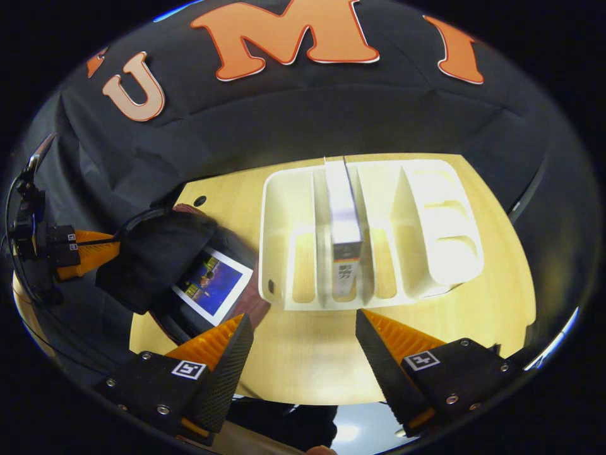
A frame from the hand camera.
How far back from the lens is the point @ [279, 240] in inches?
15.1
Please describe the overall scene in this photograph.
A wide-angle view looks down on a light wooden table surrounded by black fabric, with large orange letters along the far side. A cream-coloured compartmented tray holding a narrow box stands on the table, and a dark bag-like item with a colourful picture lies to its left. Black and orange gripper fingers extend into view from the bottom and left.
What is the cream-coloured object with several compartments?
A divided plastic tray
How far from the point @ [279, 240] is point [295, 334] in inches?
8.4
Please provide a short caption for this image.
Robot grippers are positioned around a wooden table holding a divided organiser tray and a dark bag-like item.
